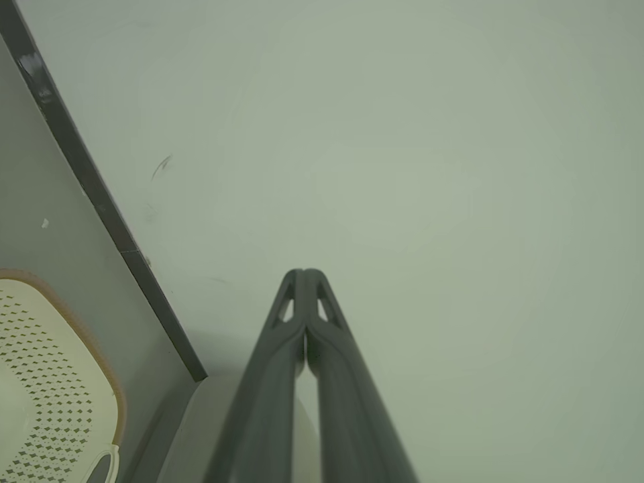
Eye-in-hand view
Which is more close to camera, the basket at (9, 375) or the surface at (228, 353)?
the basket at (9, 375)
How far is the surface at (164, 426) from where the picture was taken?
64.3 centimeters
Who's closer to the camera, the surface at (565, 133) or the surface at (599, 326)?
the surface at (565, 133)
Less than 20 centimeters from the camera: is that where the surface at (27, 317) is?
nope
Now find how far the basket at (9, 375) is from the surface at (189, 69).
49.4 centimeters
